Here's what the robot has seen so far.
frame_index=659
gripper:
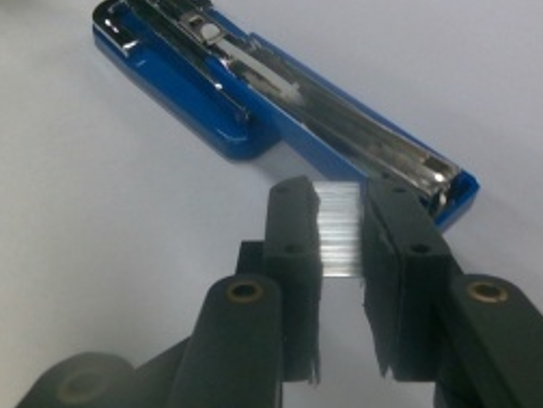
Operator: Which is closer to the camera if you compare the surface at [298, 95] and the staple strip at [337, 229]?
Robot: the staple strip at [337, 229]
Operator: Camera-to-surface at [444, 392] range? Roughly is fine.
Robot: 0.07 m, roughly.
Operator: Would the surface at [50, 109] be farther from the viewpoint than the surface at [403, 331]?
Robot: yes
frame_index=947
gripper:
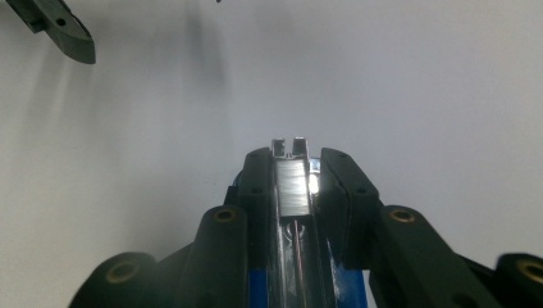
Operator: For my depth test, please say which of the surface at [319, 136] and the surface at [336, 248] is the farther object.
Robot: the surface at [319, 136]
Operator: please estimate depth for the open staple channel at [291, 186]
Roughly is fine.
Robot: The camera is 0.09 m from the open staple channel at [291, 186].
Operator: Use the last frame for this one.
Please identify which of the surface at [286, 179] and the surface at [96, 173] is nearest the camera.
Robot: The surface at [286, 179] is closer to the camera.
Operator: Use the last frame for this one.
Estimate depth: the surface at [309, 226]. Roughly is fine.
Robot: Close to 0.09 m.
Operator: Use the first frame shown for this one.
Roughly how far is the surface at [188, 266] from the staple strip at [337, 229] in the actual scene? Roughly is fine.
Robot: Approximately 0.09 m.
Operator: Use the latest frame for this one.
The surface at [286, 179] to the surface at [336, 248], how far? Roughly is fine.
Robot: 0.03 m or so.
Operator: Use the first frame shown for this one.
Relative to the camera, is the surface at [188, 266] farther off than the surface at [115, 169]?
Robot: no
